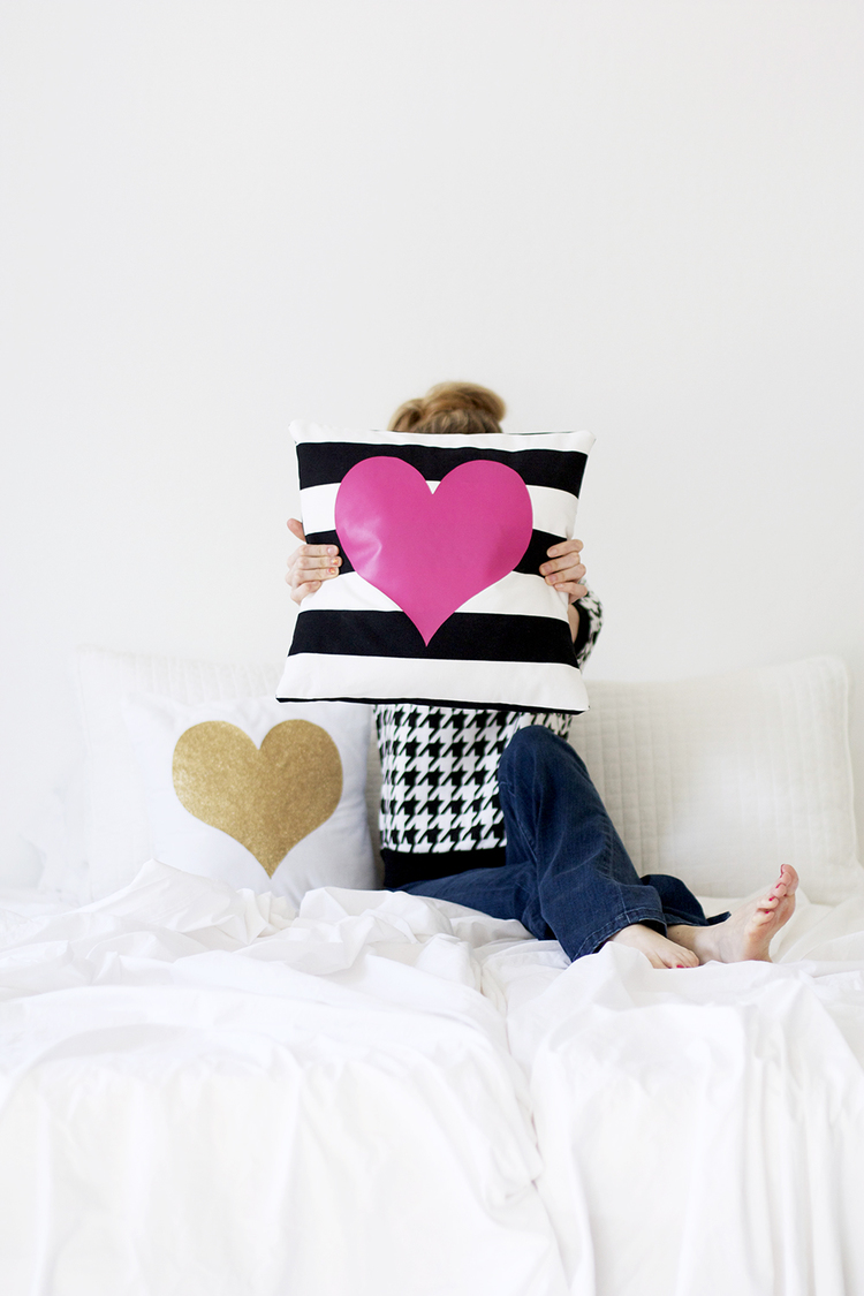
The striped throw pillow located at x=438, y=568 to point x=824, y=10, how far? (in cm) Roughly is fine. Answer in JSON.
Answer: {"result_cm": 179}
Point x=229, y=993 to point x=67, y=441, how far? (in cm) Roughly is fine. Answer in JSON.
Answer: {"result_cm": 159}
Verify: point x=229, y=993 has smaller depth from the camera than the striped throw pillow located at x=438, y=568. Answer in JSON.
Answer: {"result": true}
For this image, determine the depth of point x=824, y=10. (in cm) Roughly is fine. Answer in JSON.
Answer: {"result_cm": 300}
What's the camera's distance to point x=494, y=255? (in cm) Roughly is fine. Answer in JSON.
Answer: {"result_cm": 301}
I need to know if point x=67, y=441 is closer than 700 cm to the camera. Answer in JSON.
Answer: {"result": true}
